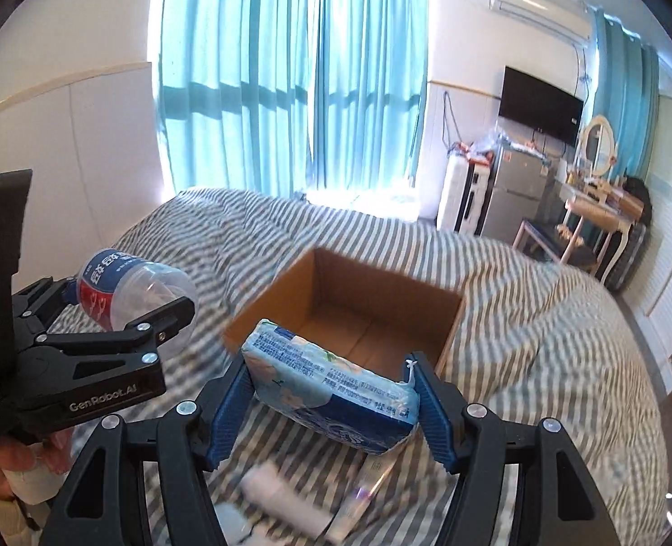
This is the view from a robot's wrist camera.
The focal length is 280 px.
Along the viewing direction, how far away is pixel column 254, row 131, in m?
Approximately 1.42 meters
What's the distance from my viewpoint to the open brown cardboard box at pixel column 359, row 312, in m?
Approximately 0.43 meters
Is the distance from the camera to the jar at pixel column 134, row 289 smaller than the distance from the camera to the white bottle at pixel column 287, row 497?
Yes
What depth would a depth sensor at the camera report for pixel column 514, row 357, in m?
Approximately 0.33 meters
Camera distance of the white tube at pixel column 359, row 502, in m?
Approximately 0.21 meters
